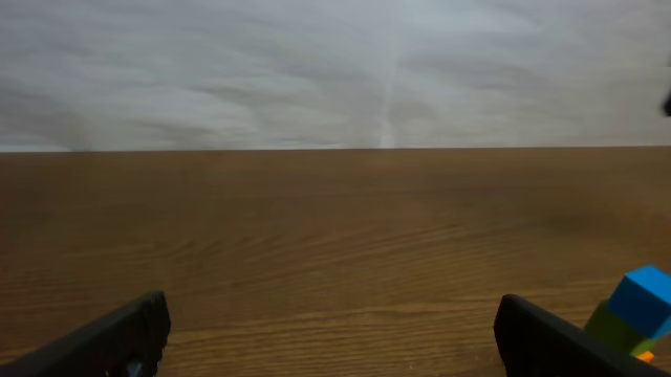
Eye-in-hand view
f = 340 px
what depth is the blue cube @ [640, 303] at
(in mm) 203 mm.
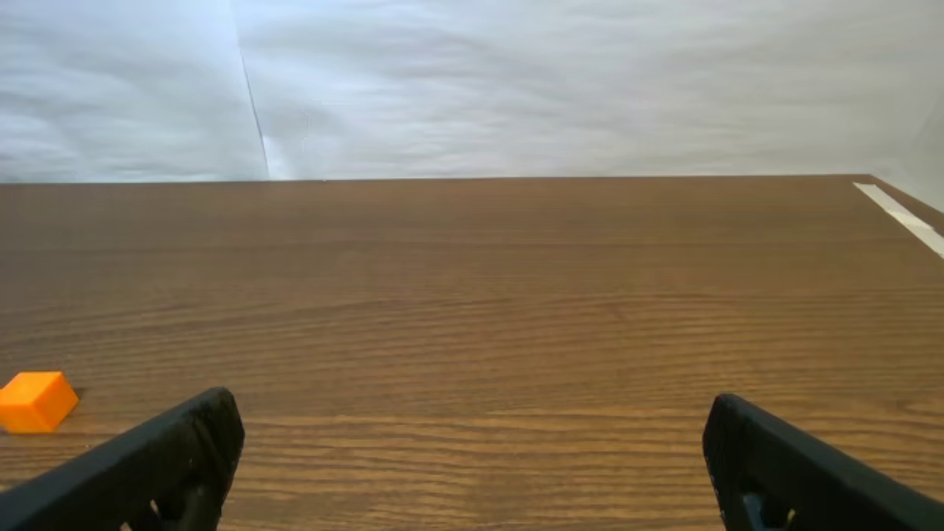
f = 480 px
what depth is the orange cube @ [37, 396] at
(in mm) 292 mm.
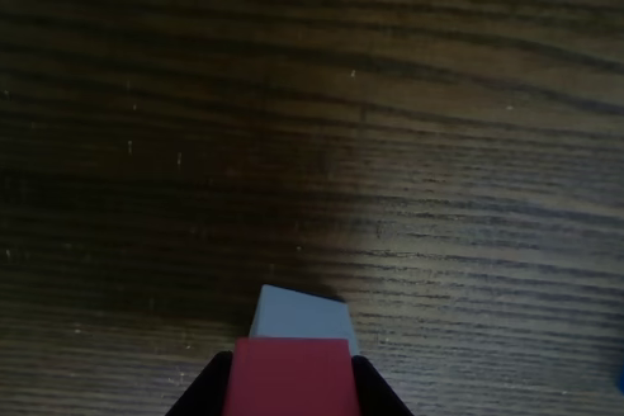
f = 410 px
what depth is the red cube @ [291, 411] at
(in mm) 73 mm.
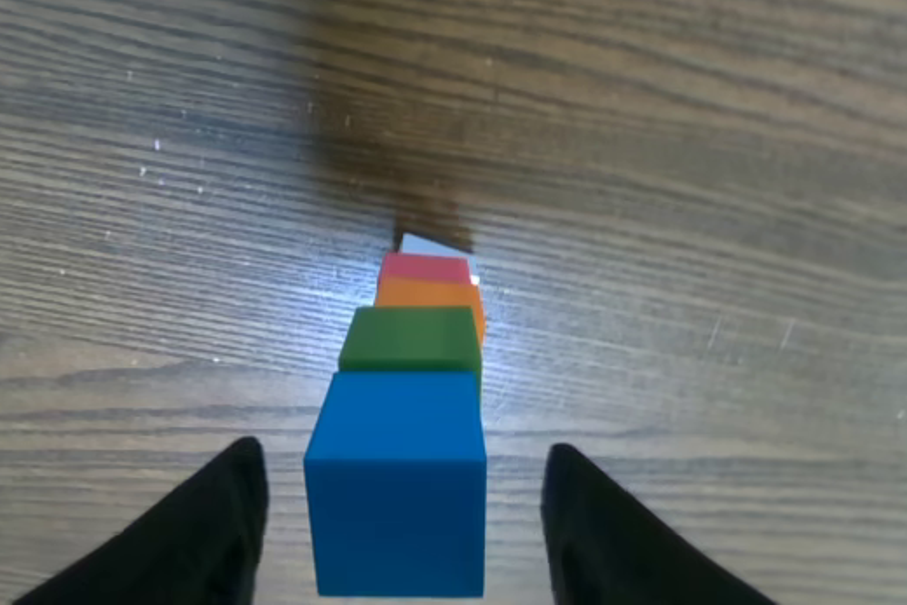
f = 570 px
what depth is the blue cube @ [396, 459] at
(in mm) 78 mm.
